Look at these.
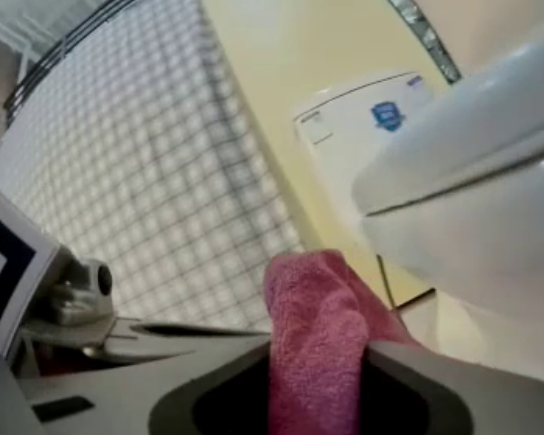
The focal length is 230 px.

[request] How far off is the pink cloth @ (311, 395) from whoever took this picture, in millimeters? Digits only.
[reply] 75
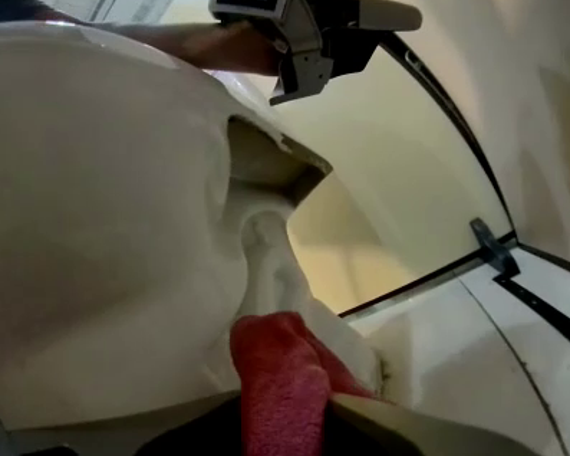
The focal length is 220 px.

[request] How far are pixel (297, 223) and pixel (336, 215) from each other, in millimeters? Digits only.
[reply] 104
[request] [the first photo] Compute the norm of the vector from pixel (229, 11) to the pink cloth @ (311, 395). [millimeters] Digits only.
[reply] 1125
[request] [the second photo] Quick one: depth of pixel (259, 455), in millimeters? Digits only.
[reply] 51
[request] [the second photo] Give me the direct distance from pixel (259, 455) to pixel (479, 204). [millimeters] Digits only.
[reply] 547
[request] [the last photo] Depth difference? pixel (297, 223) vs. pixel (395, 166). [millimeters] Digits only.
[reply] 115
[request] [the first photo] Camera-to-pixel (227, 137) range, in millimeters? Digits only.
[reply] 745
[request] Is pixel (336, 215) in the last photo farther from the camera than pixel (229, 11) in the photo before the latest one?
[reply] No.
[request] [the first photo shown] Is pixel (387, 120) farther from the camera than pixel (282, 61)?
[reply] No.
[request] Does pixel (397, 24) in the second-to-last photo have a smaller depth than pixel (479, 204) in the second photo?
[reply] No.
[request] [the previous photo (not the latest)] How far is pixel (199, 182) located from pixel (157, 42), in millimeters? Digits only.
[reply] 658
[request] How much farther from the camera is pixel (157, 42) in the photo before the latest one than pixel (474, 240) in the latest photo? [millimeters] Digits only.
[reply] 440
